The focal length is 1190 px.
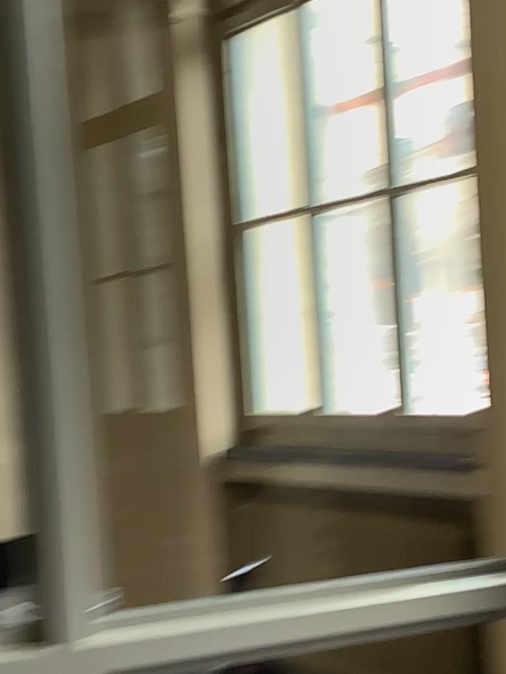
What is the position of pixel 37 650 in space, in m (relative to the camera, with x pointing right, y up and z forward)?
(-0.25, -0.36, 1.38)

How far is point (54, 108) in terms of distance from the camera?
1.39 meters

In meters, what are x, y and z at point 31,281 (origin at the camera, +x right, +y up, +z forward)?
(-0.25, 0.06, 1.40)

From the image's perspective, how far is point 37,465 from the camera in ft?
4.70

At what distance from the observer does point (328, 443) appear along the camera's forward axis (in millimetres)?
4962

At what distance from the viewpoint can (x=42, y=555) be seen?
1.42 meters

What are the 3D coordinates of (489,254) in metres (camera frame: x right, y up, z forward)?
(0.59, 0.21, 2.95)

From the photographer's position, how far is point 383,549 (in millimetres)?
4623

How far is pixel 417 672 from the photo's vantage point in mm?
4426

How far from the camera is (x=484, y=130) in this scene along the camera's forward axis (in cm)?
293

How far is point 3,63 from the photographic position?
1418mm

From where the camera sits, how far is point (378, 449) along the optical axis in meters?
4.66
